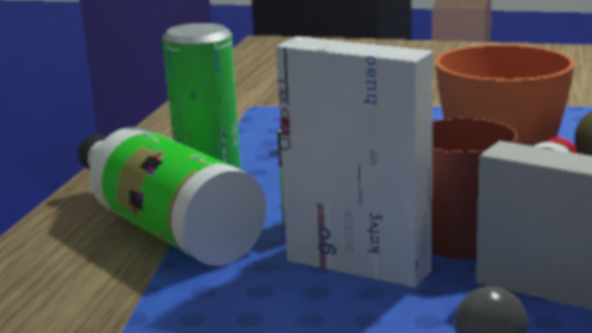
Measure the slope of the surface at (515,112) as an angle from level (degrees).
around 81°

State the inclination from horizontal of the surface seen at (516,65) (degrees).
around 83°

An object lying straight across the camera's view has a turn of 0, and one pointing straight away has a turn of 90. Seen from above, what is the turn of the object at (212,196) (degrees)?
around 52°

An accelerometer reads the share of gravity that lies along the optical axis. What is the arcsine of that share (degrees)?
around 20°

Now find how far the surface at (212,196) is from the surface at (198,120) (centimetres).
around 12 centimetres

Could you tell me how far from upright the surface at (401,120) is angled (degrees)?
around 0°

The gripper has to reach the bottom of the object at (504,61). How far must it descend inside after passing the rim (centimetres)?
around 8 centimetres

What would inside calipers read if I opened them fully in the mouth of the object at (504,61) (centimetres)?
around 11 centimetres

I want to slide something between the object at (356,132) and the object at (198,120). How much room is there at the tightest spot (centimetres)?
around 12 centimetres

